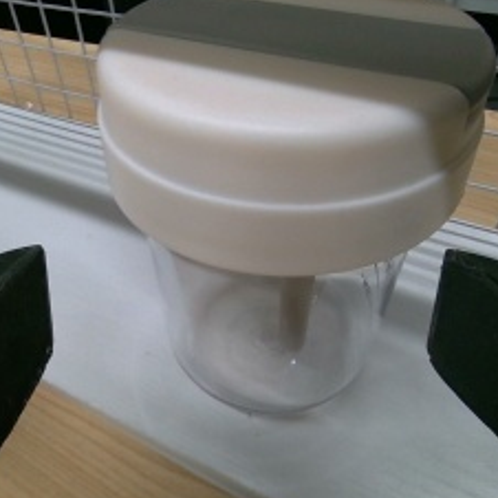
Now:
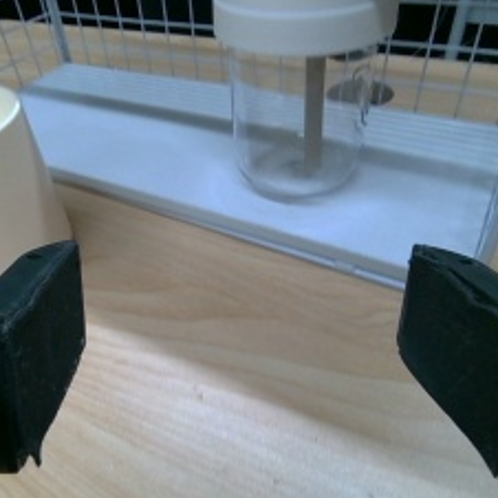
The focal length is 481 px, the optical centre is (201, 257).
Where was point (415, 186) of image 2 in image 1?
hidden
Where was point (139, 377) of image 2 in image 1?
out of view
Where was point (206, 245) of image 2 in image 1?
[120, 473]
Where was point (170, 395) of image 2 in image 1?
out of view
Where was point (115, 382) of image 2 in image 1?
out of view
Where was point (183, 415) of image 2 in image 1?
out of view
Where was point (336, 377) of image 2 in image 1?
out of view
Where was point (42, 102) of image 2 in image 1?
out of view
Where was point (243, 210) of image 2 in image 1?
[179, 426]
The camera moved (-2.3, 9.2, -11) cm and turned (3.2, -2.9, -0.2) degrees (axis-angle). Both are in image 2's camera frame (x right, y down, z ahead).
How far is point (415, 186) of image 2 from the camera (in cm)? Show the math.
Same point in image 1: hidden, so can't triangulate
Depth by eye ≈ 26.7 cm
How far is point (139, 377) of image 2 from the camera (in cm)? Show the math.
Same point in image 1: out of view, so can't triangulate
Depth by eye ≈ 21.5 cm
